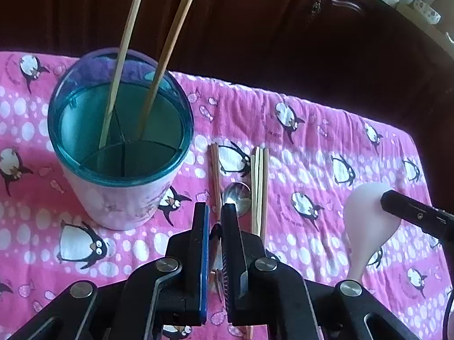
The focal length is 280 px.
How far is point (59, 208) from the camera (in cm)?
25.9
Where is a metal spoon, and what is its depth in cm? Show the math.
Pixel: (237, 194)
Edges: (226, 186), (250, 207)
Apparent size = sqrt((250 - 226)^2 + (207 - 186)^2) = 32 px
True size: about 3.9 cm
Distance from the camera = focal length * true size / apparent size = 280 * 3.9 / 32 = 34.1 cm
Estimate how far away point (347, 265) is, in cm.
31.0
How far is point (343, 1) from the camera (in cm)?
85.7
